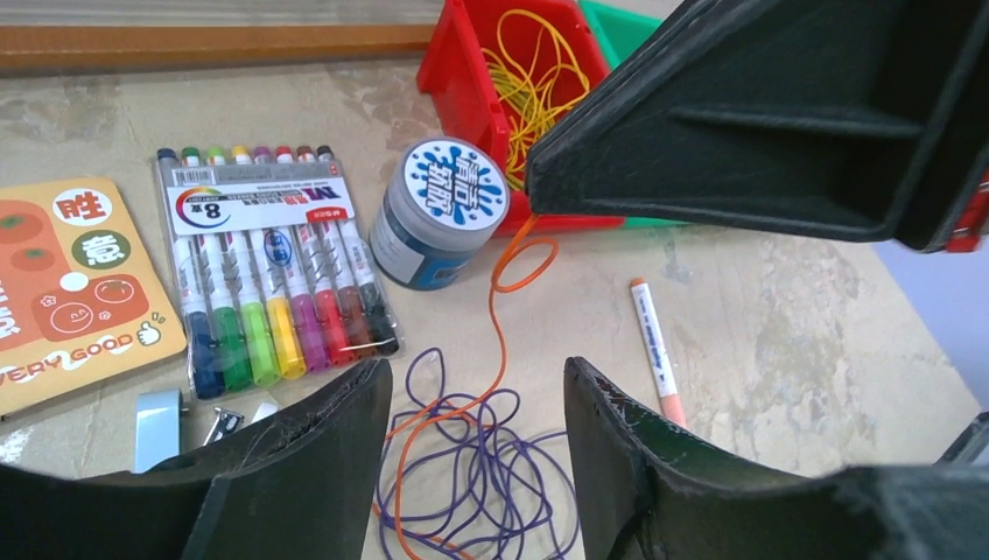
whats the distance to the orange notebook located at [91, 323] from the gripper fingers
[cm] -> 18.9 cm
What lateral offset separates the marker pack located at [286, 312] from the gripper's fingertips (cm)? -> 10.3 cm to the left
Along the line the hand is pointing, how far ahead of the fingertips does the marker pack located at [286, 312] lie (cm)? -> 8.2 cm
